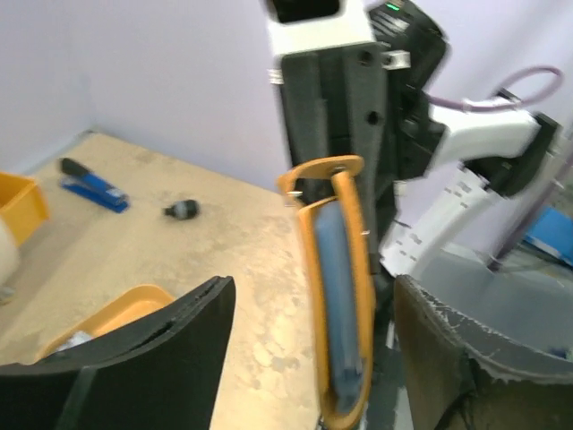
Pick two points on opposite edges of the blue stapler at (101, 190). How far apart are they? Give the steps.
Actual size ~ 14.2 cm
Edges: (61, 170), (128, 204)
Apparent size = sqrt((128 - 61)**2 + (204 - 170)**2) = 75 px
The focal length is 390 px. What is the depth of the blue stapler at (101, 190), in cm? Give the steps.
Distance from the camera = focal length * actual size / apparent size = 390 * 14.2 / 75 = 73.8 cm
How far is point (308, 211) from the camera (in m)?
0.12
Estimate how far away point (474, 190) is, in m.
0.54
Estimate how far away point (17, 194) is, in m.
0.56
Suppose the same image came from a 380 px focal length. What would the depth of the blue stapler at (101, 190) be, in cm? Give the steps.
Distance from the camera = focal length * actual size / apparent size = 380 * 14.2 / 75 = 71.9 cm
